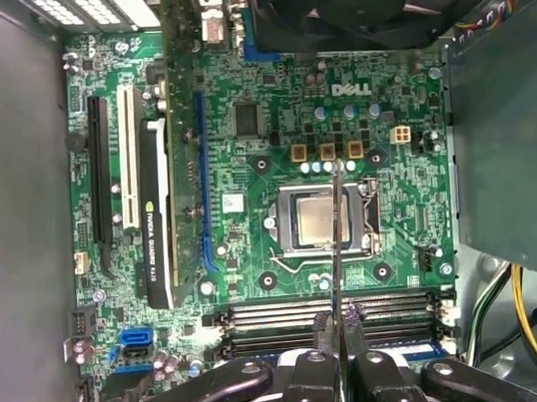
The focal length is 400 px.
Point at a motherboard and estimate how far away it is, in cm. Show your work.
Location: (209, 149)
Endpoints: (72, 199), (449, 199)
Span in pixels = 449 - 72 = 377 px
Real span ≈ 24.3 cm
Distance from the camera = focal length * real span / span in pixels = 400 * 24.3 / 377 = 25.8 cm
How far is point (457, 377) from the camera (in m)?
0.09
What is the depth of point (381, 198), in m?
0.26
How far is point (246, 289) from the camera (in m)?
0.25
